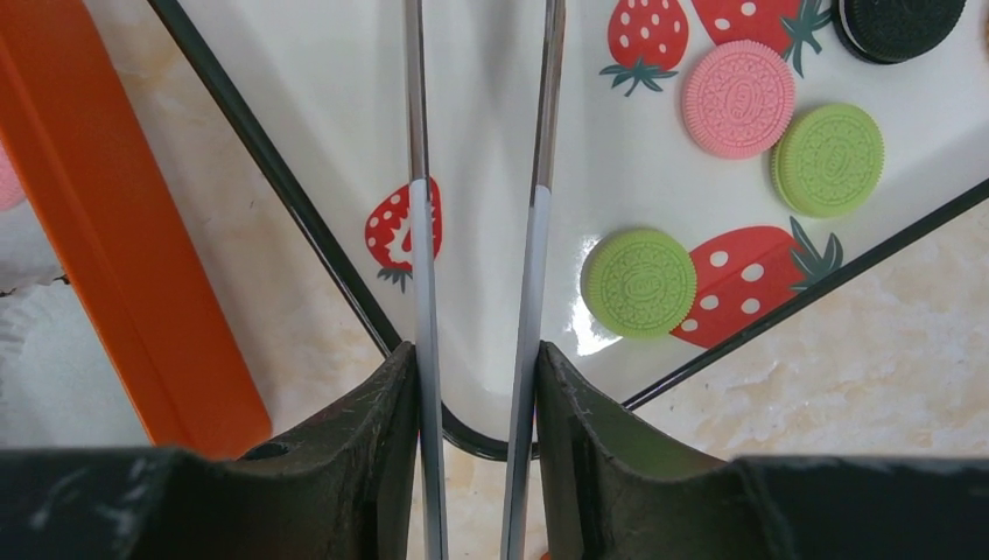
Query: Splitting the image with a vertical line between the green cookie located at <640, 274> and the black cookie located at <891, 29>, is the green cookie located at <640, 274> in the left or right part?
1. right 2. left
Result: 2
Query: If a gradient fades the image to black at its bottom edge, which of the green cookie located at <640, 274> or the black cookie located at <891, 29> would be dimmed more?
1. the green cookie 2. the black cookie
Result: 1
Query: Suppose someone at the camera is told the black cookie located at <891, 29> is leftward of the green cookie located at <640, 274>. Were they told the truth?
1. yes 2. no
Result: 2
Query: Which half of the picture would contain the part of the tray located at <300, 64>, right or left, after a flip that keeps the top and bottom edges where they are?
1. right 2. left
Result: 1
